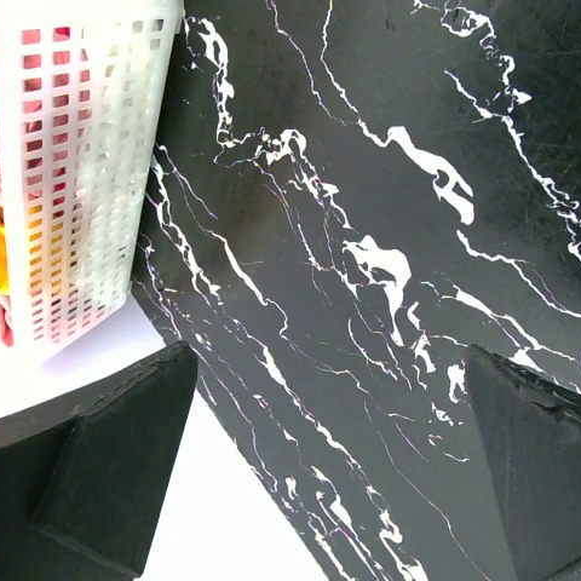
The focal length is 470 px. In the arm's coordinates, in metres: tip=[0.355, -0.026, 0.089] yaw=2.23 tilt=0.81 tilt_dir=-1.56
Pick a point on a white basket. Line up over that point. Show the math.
White basket: at (76, 97)
Going straight down, the gripper lands at: (449, 284)
Gap right in the picture ≈ -0.170 m
Gap up in the picture ≈ 0.072 m
Picture right, in the arm's axes = (cos(yaw), sin(yaw)) = (cos(2.23), sin(2.23)) = (-0.612, 0.790)
Picture up, in the arm's axes = (-sin(yaw), cos(yaw)) = (-0.790, -0.612)
Move = gap right · picture right + gap up · picture up = -0.170 · (-0.612, 0.790) + 0.072 · (-0.790, -0.612) = (0.047, -0.178) m
Target = tip + move = (0.355, -0.026) + (0.047, -0.178) = (0.402, -0.204) m
Distance to move = √(0.047² + (-0.178)²) = 0.184 m
Lined up already (within 0.02 m)? 0.184 ≥ 0.02, so no
